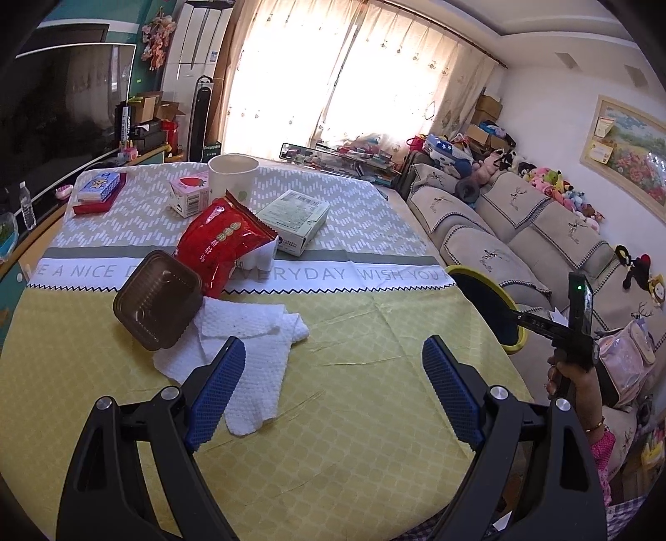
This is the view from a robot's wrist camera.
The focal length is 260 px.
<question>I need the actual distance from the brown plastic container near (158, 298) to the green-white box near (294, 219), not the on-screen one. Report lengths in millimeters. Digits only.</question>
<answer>190</answer>
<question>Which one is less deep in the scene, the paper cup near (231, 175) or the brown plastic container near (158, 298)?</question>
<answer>brown plastic container</answer>
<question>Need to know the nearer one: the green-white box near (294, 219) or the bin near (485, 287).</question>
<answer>green-white box</answer>
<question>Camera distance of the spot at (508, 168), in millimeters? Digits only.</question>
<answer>1900</answer>
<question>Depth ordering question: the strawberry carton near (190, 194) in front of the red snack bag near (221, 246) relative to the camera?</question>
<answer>No.</answer>
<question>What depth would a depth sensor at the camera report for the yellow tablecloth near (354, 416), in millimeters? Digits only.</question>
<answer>176</answer>
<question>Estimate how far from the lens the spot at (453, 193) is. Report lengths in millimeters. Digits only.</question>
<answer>2095</answer>
